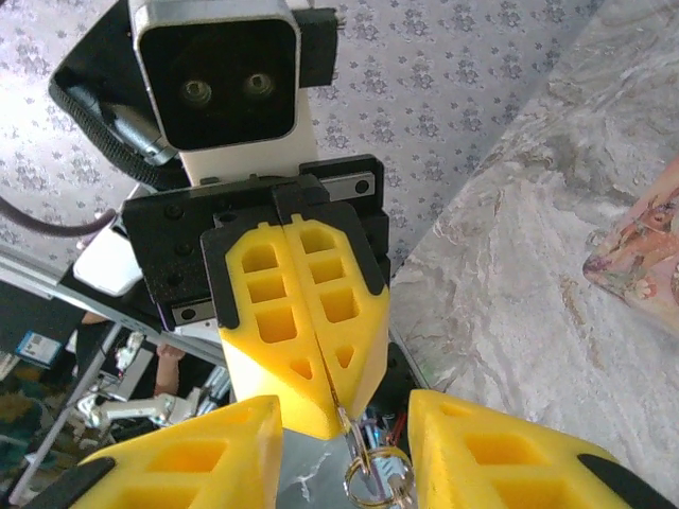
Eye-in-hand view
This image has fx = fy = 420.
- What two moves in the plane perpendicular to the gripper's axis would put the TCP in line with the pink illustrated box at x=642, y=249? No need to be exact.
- Move 24 centimetres right and 6 centimetres down.
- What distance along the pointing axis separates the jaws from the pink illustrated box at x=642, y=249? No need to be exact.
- 22 centimetres from the fingertips.
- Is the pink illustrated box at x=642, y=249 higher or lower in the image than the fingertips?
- The pink illustrated box at x=642, y=249 is higher in the image.
